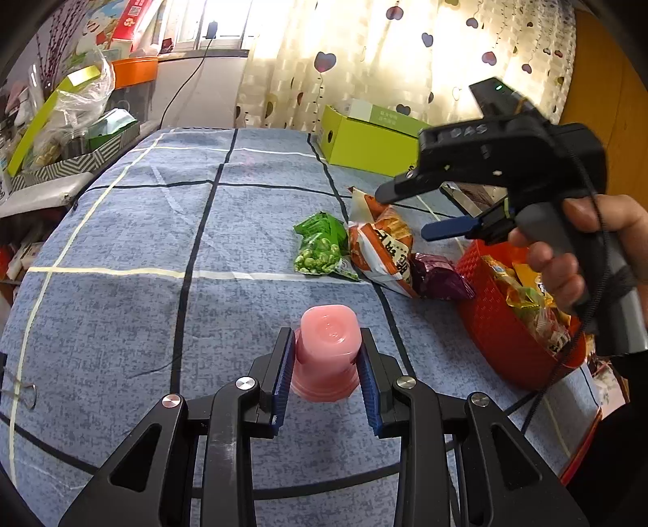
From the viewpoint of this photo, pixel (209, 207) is 24.7 cm away.
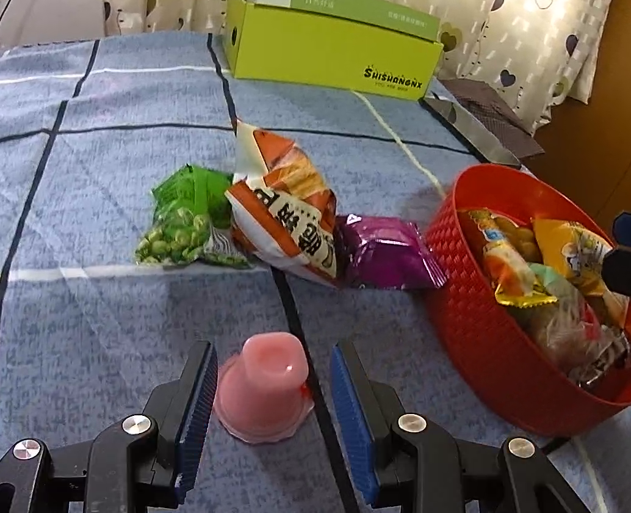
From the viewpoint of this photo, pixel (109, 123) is 27.6 cm away.
